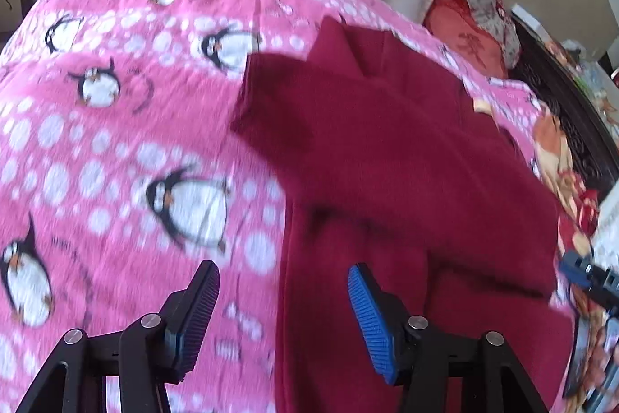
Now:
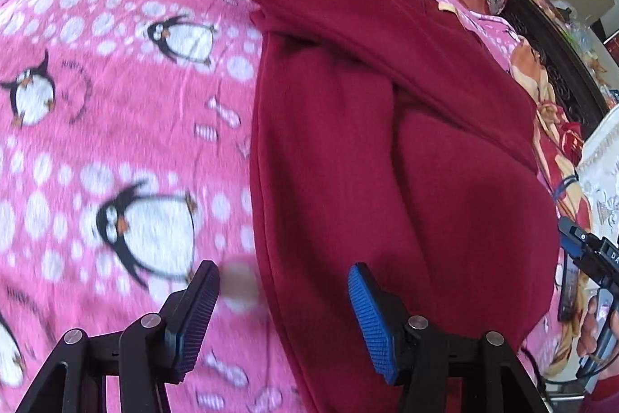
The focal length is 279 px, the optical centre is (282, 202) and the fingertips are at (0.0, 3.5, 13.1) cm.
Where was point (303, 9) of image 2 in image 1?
[334, 171]
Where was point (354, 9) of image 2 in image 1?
[393, 157]
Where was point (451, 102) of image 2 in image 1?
[484, 258]
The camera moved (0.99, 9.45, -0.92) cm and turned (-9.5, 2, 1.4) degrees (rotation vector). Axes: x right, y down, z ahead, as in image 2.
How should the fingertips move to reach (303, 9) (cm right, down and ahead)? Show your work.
In image 1: (334, 171)
Lens distortion: too large to triangulate
Depth ≈ 16.8 cm
Right of the camera ≈ 1.6 cm
Down from the camera ≈ -14.1 cm
From the fingertips = (right, down, depth) − fingertips = (1.6, -14.1, 16.8) − (0.0, 3.5, 13.1) = (1.6, -17.6, 3.7) cm
Would the fingertips close on that exact spot? no
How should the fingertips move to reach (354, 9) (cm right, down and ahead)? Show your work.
In image 1: (393, 157)
Lens distortion: too large to triangulate
Depth ≈ 18.2 cm
Right of the camera ≈ 5.9 cm
Down from the camera ≈ -15.8 cm
From the fingertips = (right, down, depth) − fingertips = (5.9, -15.8, 18.2) − (0.0, 3.5, 13.1) = (5.9, -19.3, 5.1) cm
Would the fingertips close on that exact spot? no
